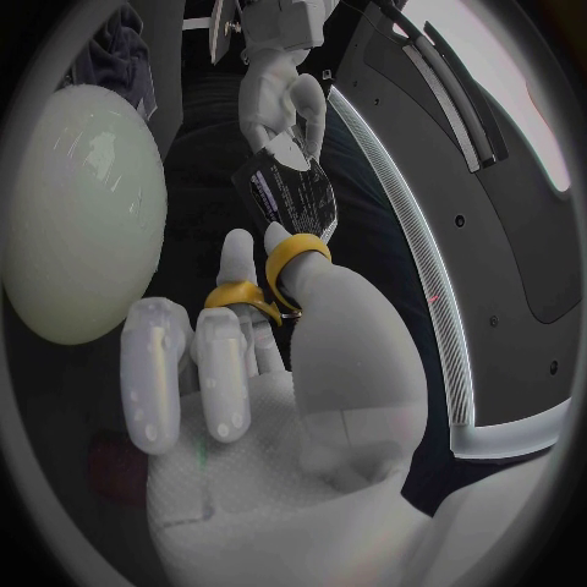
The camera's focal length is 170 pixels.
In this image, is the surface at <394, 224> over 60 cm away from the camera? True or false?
true
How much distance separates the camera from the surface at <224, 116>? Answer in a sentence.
I'd say 98.3 cm.
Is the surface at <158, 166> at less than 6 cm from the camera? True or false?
false
